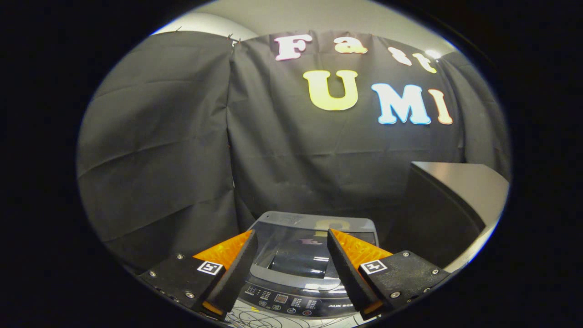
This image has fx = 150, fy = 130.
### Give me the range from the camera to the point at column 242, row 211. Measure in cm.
around 84.6 centimeters

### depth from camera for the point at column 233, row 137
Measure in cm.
around 75.0 centimeters

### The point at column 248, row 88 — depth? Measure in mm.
around 706 millimeters

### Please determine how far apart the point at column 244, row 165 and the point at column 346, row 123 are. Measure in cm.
around 62.0 centimeters

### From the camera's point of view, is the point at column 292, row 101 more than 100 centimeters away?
no

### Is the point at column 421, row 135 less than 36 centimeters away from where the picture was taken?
no

